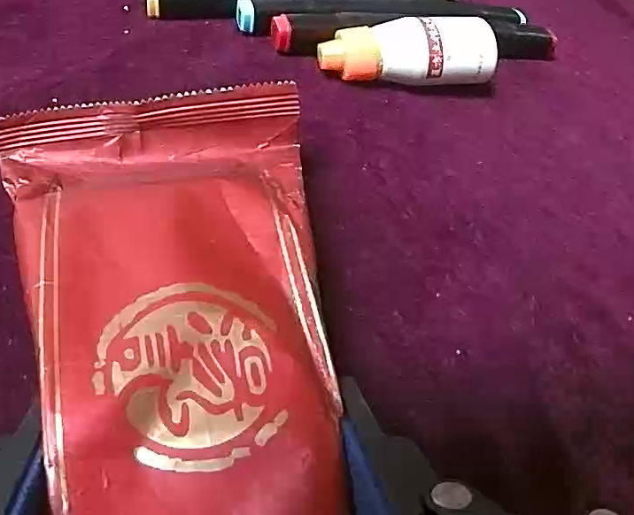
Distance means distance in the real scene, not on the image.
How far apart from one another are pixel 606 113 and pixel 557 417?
16.2 cm

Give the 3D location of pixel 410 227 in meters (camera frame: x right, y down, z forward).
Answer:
(0.029, -0.009, 0.169)

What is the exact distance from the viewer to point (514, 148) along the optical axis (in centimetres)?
20.2

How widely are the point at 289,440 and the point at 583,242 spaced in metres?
0.139

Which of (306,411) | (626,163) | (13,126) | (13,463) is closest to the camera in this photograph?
(13,463)

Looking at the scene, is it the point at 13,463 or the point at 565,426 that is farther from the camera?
the point at 565,426

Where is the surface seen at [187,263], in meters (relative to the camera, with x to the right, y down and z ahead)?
(-0.026, 0.001, 0.108)

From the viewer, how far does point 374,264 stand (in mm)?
159

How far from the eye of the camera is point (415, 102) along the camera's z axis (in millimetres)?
205

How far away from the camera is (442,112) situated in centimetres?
20.4

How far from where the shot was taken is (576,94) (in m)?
0.235

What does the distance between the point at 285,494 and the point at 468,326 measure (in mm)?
83

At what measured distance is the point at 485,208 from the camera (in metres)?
0.180

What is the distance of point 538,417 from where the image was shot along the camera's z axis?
14.1cm

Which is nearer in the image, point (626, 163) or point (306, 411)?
point (306, 411)

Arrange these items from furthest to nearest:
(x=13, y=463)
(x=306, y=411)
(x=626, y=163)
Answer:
(x=626, y=163)
(x=306, y=411)
(x=13, y=463)

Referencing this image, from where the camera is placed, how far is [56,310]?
9.6 centimetres

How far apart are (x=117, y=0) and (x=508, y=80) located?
0.181 meters

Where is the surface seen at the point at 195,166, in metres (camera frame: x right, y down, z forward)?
(-0.030, -0.023, 0.131)

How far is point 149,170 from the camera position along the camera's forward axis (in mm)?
127

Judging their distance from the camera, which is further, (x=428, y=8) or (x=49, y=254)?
(x=428, y=8)

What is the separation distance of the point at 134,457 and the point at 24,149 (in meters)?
0.086

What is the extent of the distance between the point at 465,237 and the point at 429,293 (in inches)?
1.05
